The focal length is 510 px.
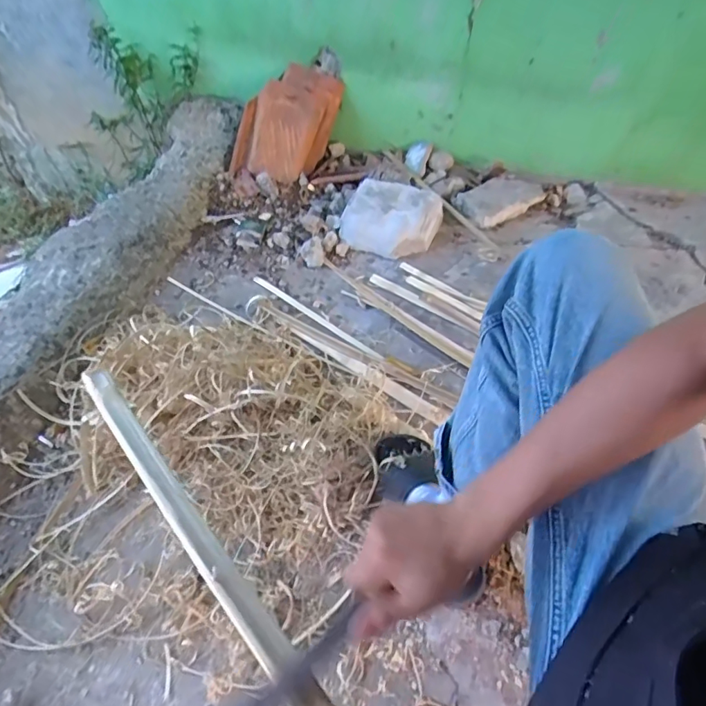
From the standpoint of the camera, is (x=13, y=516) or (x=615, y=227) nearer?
(x=13, y=516)

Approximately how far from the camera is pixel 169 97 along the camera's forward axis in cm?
168.4

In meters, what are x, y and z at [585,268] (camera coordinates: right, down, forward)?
(0.225, -0.082, 0.493)

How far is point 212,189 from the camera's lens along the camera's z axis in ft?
4.975

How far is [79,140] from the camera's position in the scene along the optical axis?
6.519 feet

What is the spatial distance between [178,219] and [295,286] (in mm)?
406

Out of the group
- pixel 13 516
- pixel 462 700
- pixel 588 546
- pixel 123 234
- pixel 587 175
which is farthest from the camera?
pixel 587 175

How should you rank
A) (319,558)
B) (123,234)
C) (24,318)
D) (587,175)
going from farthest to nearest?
(587,175), (123,234), (24,318), (319,558)

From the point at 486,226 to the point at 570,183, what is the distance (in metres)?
0.318

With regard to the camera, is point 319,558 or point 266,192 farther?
point 266,192

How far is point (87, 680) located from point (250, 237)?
3.317 ft

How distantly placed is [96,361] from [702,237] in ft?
4.586

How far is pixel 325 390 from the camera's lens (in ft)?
3.202

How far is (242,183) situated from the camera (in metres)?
1.515

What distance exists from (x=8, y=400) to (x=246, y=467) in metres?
0.474

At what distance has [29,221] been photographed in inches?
79.85

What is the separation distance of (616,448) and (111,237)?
125.6 centimetres

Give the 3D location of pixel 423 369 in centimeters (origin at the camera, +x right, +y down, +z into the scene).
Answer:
(14.7, 3.5, 105.3)

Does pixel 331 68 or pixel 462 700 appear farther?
pixel 331 68

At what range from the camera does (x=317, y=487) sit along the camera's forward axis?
2.762 ft

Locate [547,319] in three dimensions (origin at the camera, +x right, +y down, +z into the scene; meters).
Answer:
(0.188, -0.032, 0.493)

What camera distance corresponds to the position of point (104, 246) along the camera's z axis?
1254 mm

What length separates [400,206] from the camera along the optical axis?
51.81 inches
